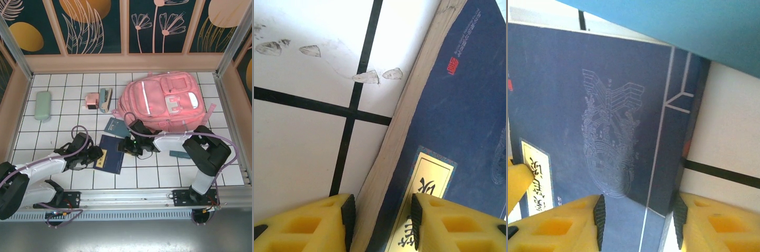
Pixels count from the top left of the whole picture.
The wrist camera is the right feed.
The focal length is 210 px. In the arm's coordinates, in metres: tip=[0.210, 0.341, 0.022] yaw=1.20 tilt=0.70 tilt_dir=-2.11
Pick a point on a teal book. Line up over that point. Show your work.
Teal book: at (703, 31)
Spot straight below the gripper: (642, 202)
Offset right in the image ~ 0.025 m
Offset up in the image ~ 0.069 m
Image right, in the arm's axes = (cos(yaw), sin(yaw)) = (cos(1.20), sin(1.20)) = (0.362, 0.932)
Image up, in the arm's axes = (-sin(yaw), cos(yaw)) = (-0.932, 0.362)
Move = offset right * image right + offset up * image up = 0.025 * (0.362, 0.932) + 0.069 * (-0.932, 0.362) = (-0.055, 0.048) m
Target = tip + move = (0.210, 0.341) + (-0.055, 0.048) = (0.155, 0.389) m
Distance to move = sqrt((-0.055)**2 + 0.048**2) = 0.073 m
Already lined up (within 0.02 m)? 0.073 >= 0.02, so no
